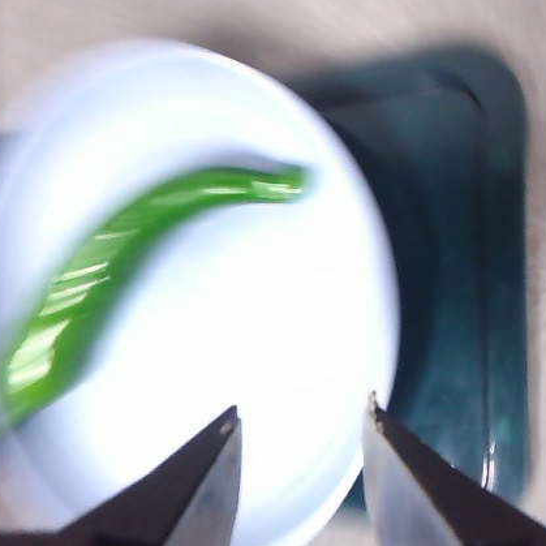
remaining TCP advance to the pepper (cm): 12.1
the pepper left-right relation to gripper: left
